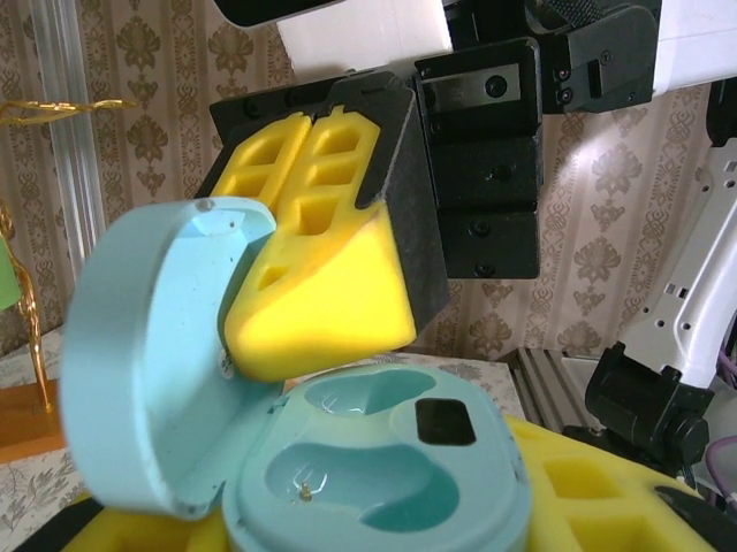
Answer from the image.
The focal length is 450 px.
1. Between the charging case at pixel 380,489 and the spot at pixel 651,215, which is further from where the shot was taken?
the spot at pixel 651,215
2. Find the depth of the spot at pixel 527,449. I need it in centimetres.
approximately 7.2 cm
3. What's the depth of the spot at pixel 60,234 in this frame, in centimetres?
approximately 71.3 cm
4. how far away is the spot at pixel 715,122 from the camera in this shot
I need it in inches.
approximately 14.0 in
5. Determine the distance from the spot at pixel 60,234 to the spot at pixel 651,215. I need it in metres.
approximately 0.911 m
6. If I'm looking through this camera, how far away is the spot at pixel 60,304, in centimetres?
approximately 72.6 cm
